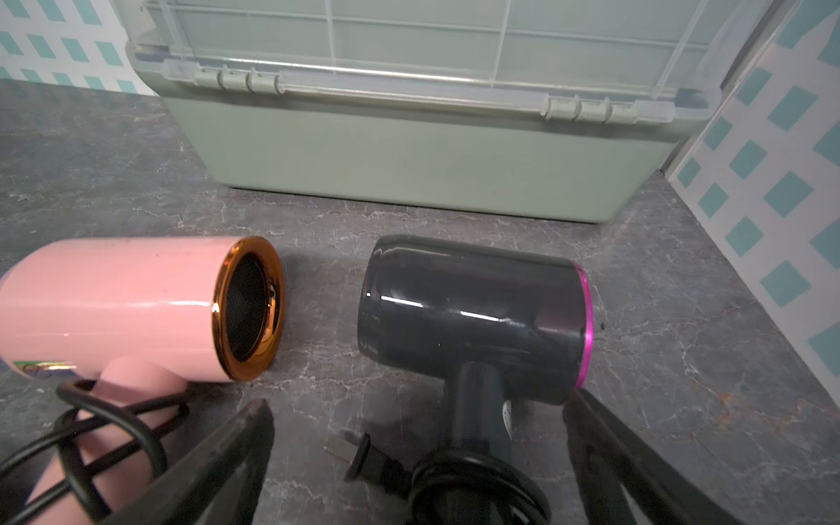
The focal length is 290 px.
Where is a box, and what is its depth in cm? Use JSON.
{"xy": [408, 150], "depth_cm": 24.2}
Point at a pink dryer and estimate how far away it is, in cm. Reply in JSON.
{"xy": [113, 305], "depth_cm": 14.1}
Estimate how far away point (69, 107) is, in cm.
41.6
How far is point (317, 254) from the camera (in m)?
0.25
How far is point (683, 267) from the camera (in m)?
0.26
